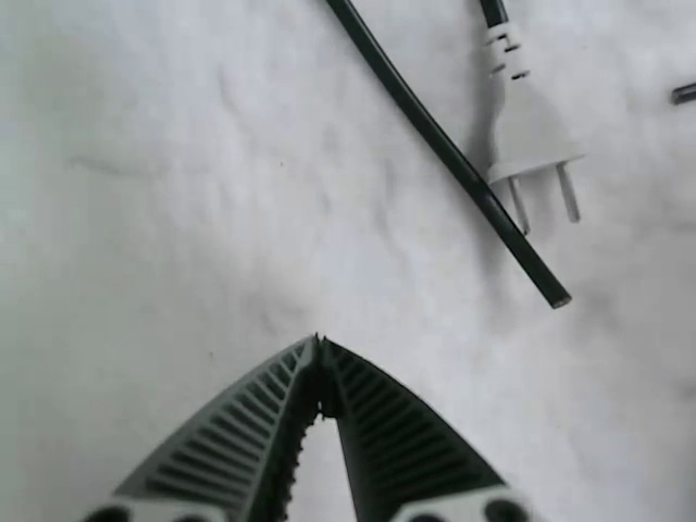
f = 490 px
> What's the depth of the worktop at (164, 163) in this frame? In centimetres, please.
14.5cm
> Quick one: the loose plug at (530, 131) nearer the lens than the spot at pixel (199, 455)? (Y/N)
N
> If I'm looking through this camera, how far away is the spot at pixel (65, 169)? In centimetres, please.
15.0cm
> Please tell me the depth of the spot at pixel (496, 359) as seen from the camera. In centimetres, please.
14.0cm
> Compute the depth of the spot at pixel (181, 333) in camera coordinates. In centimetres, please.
15.2cm
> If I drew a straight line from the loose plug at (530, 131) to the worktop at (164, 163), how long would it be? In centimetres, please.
10.3cm
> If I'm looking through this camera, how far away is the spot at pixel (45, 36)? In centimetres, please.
14.5cm
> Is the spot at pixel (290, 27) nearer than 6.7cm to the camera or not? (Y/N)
N
